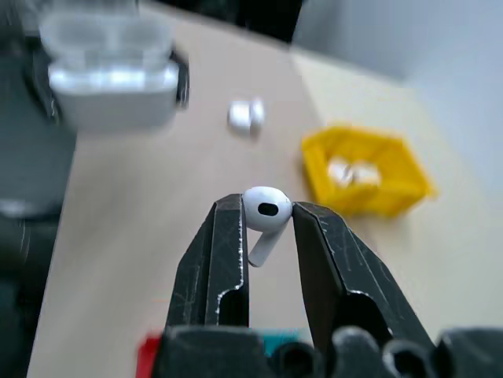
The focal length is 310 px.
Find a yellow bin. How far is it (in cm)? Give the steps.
Position in the image: (351, 149)
Endpoints: (305, 167), (422, 172)
Size in pixels = √((422 − 305)² + (172 − 167)²) = 117 px
Real size ≈ 16.9 cm
Depth = focal length × real size / size in pixels = 310 × 16.9 / 117 = 44.8 cm
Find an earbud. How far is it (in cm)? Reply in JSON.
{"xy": [268, 208], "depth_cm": 9.9}
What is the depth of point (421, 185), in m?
0.426
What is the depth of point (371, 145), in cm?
47.0
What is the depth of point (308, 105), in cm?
57.1
